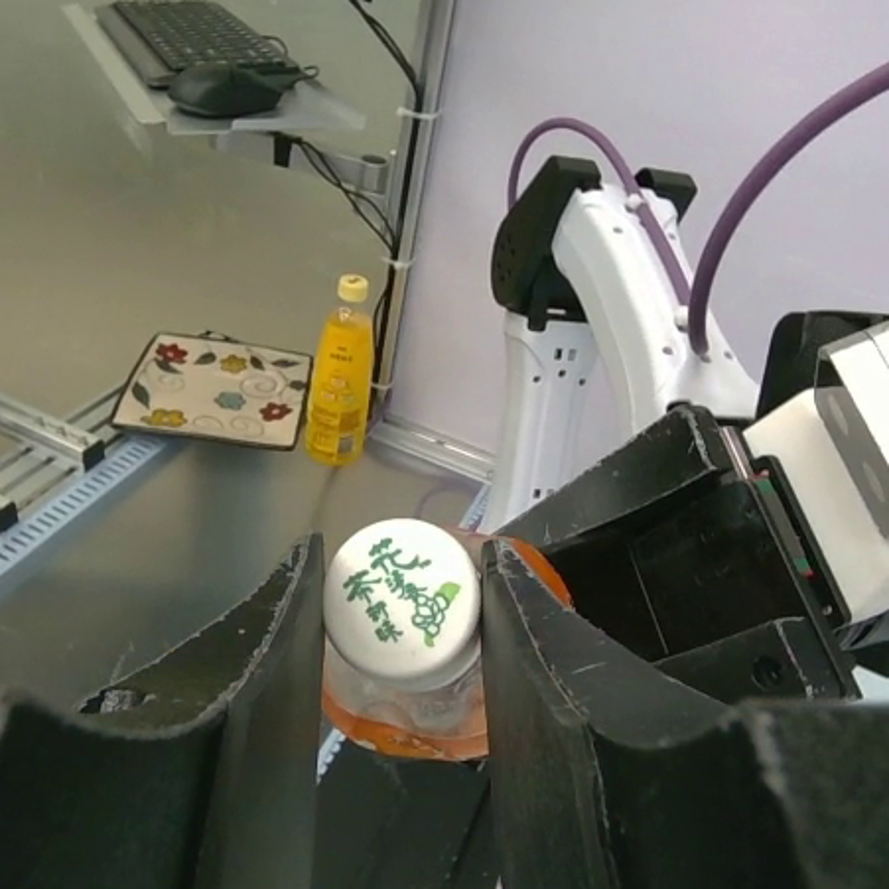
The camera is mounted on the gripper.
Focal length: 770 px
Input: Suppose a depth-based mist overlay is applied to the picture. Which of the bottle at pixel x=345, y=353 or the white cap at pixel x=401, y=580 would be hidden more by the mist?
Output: The bottle
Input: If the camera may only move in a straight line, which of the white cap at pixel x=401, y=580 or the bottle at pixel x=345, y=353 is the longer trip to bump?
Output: The bottle
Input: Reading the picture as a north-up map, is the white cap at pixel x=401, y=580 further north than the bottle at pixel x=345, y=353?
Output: No
